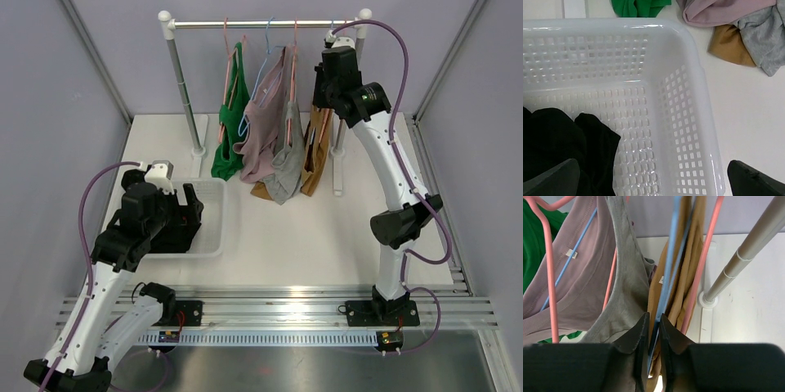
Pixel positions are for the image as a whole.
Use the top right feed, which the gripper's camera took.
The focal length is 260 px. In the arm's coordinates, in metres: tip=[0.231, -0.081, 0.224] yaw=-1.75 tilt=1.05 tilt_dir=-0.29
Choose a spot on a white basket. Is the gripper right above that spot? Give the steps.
White basket: pixel (703, 135)
Going straight down, the gripper lands at: (625, 171)
Offset right in the picture ≈ 0.076 m
Offset up in the picture ≈ 0.038 m
Picture right, in the arm's axes = (cos(yaw), sin(yaw)) = (cos(-1.75), sin(-1.75)) = (-0.178, -0.984)
Picture up, in the arm's axes = (-sin(yaw), cos(yaw)) = (0.984, -0.178)
Move = offset right × picture right + offset up × picture up = 0.076 × (-0.178, -0.984) + 0.038 × (0.984, -0.178) = (0.024, -0.082) m
Goal = tip + move = (0.231, -0.081) + (0.024, -0.082) = (0.255, -0.163) m
Distance to move = √(0.024² + (-0.082)²) = 0.085 m
Lined up (within 0.02 m)? 0.085 ≥ 0.02, so no
